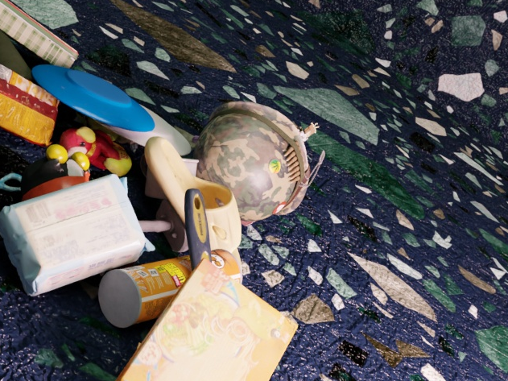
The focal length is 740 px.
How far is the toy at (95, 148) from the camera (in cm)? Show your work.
Opposite edges: (60, 135), (132, 163)
Actual size across the view ~ 12.5 cm
Size in pixels = sqrt((132 - 60)**2 + (163 - 135)**2) = 77 px
Depth = focal length * actual size / size in pixels = 740 * 12.5 / 77 = 120.1 cm
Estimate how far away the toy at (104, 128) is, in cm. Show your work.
Opposite edges: (76, 114), (130, 143)
Actual size across the view ~ 10.8 cm
Size in pixels = sqrt((130 - 76)**2 + (143 - 114)**2) = 61 px
Depth = focal length * actual size / size in pixels = 740 * 10.8 / 61 = 131.0 cm
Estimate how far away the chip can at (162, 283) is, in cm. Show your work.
Opposite edges: (98, 303), (241, 275)
Actual size across the view ~ 19.8 cm
Size in pixels = sqrt((241 - 98)**2 + (303 - 275)**2) = 146 px
Depth = focal length * actual size / size in pixels = 740 * 19.8 / 146 = 100.4 cm
